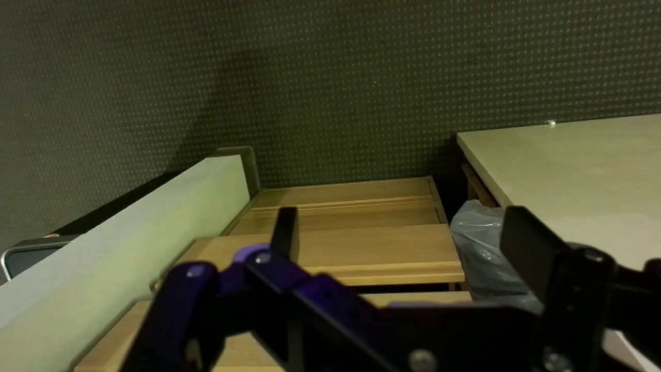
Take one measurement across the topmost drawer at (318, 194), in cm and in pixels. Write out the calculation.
True size ≈ 60.2 cm
Edges: (258, 198), (430, 188)
Apparent size = √((430 - 258)² + (198 - 188)²) = 172 px
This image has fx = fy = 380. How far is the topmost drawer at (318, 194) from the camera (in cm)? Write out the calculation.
Distance = focal length × true size / apparent size = 380 × 60.2 / 172 = 133.0 cm
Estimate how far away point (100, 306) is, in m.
0.668
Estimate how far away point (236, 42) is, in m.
1.271
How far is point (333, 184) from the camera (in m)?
1.409
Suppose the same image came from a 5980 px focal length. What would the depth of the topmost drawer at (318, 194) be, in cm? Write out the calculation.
Distance = focal length × true size / apparent size = 5980 × 60.2 / 172 = 2093.0 cm
